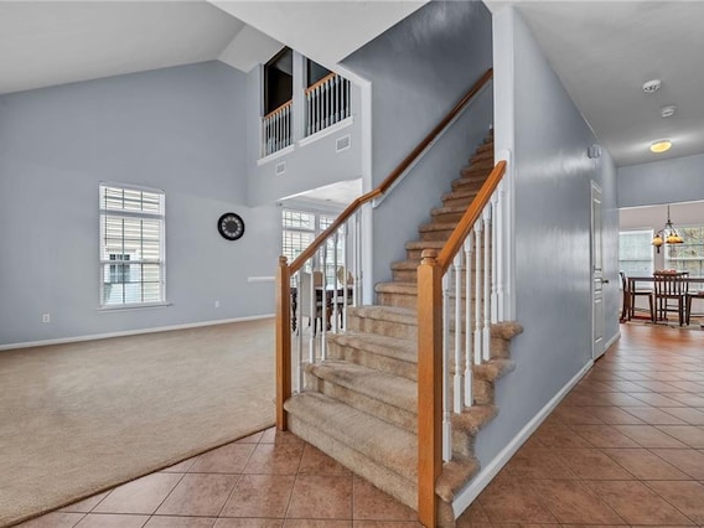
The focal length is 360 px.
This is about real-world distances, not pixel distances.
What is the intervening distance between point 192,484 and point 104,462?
0.58 m

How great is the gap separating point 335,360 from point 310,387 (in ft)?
0.84

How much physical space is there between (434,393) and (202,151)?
6.32 meters

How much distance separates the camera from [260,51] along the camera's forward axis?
651cm

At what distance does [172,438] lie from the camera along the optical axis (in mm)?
2269

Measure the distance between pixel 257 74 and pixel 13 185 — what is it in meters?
4.41

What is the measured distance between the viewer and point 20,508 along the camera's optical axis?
160cm

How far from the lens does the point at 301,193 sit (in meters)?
6.08

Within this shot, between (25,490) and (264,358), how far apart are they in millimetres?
2483

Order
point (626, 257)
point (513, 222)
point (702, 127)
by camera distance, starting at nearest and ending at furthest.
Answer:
point (513, 222), point (702, 127), point (626, 257)

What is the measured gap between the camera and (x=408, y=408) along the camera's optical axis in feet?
6.17

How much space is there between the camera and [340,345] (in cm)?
258

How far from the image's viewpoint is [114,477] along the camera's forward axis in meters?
1.84

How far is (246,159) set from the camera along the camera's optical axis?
279 inches

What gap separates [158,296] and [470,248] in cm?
561

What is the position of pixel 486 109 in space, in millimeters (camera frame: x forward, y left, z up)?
(4565, -1670, 1924)

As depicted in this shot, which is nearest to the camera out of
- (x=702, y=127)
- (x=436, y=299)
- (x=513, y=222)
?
(x=436, y=299)

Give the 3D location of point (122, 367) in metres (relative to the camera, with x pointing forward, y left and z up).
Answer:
(3.79, 2.44, -1.10)

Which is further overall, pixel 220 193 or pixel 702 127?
pixel 220 193

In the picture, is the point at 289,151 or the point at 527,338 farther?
the point at 289,151

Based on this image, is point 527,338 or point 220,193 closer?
point 527,338

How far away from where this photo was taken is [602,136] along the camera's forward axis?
4235 millimetres

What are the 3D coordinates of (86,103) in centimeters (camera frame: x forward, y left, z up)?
(510, 380, 229)
